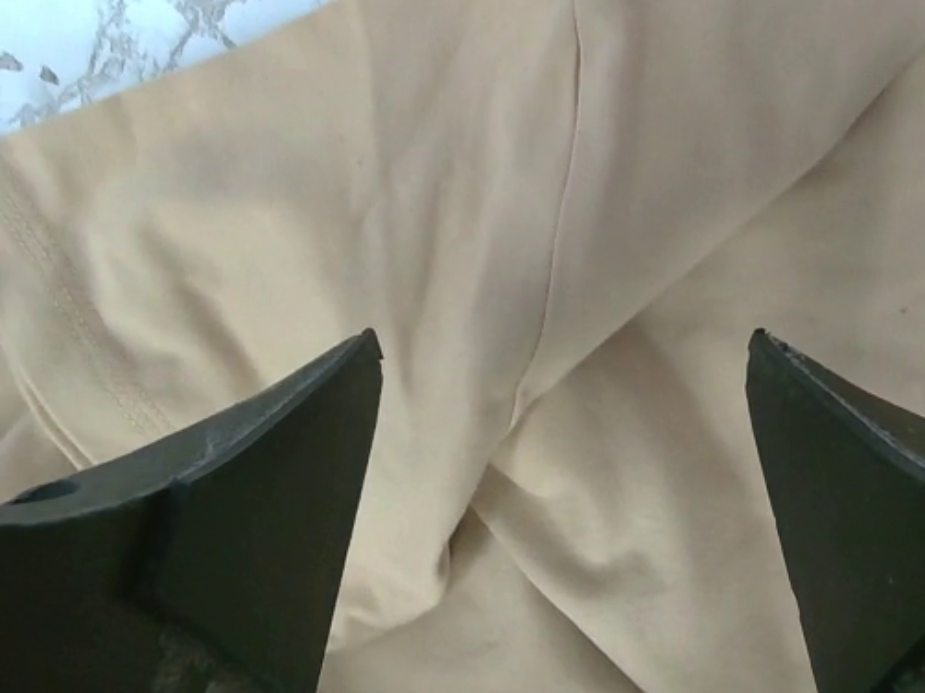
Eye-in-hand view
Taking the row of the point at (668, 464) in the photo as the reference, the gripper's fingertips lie above it.
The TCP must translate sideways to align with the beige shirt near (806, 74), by 0.06 metres right.
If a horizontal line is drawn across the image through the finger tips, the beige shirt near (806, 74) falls above it.
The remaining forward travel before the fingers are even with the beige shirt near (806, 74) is 0.08 metres.
